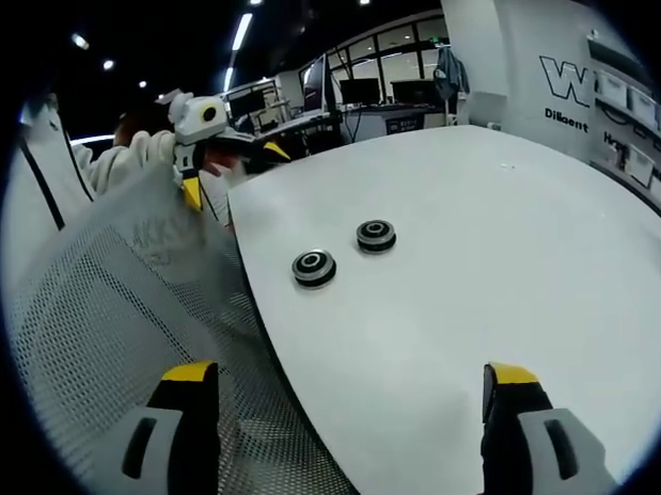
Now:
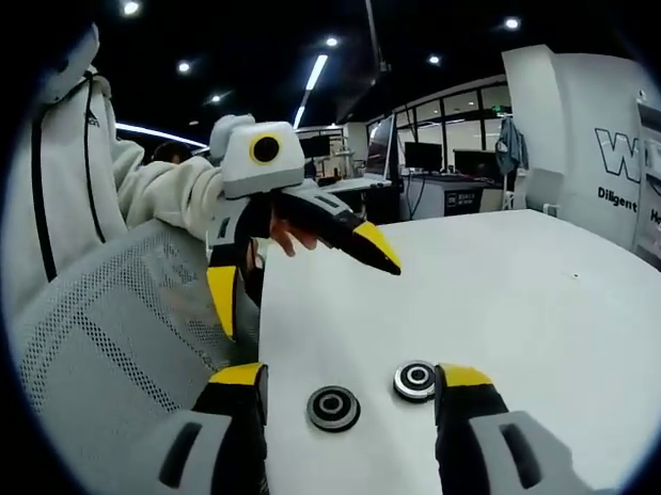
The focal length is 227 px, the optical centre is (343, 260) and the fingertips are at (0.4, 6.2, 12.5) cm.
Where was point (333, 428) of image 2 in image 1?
[316, 280]
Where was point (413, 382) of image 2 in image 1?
[371, 232]
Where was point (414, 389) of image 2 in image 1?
[374, 237]
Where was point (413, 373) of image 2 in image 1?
[371, 227]
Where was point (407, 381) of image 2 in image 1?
[367, 233]
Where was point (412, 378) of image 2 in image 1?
[370, 229]
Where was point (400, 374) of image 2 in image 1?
[361, 230]
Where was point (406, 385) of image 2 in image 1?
[367, 236]
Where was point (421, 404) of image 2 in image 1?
[383, 251]
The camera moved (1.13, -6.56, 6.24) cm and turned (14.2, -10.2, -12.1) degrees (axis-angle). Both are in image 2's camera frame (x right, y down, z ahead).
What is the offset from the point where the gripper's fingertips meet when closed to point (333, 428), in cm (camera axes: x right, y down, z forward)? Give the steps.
Match in image 1: (316, 280)
Lens distortion: too large to triangulate
Depth by eye ≈ 14.4 cm
Right of the camera ≈ -0.8 cm
Down from the camera ≈ 13.4 cm
Offset = (right, down, depth) − fingertips = (-0.8, 13.4, 14.4) − (0.4, 6.2, 12.5) = (-1.2, 7.2, 1.9) cm
Would closing now pinch that exact spot? no
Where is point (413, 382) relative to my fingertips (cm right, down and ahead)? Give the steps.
Match in image 1: (371, 232)
Lens distortion: too large to triangulate
Depth by eye ≈ 16.9 cm
Right of the camera ≈ 6.0 cm
Down from the camera ≈ 10.5 cm
Offset = (right, down, depth) − fingertips = (6.0, 10.5, 16.9) − (0.4, 6.2, 12.5) = (5.6, 4.3, 4.4) cm
Would closing now pinch that exact spot? no
